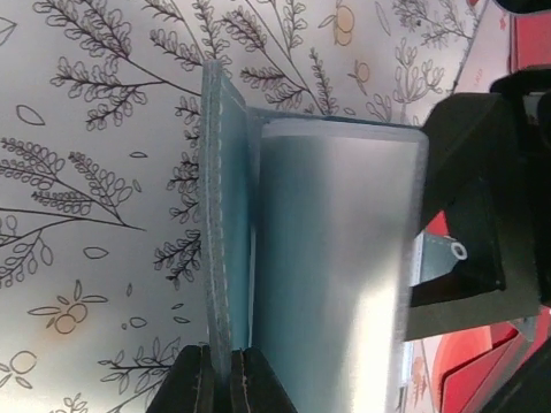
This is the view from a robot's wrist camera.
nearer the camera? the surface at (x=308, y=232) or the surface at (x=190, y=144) the surface at (x=308, y=232)
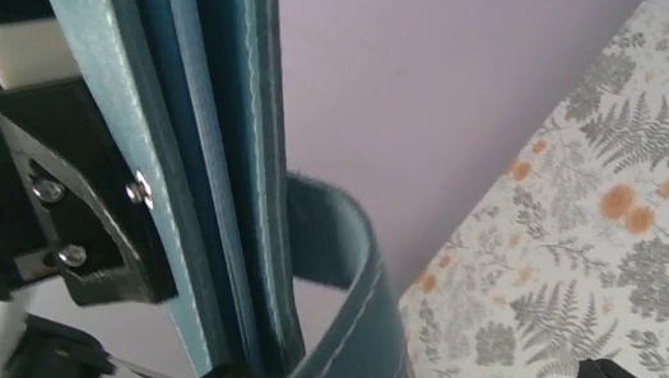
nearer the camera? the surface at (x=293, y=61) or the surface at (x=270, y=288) the surface at (x=270, y=288)
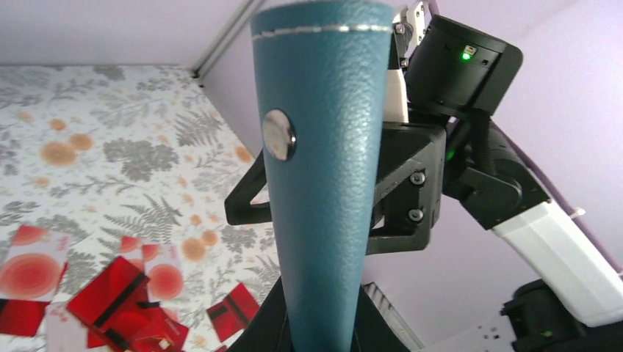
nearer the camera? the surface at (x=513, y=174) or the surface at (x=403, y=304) the surface at (x=513, y=174)
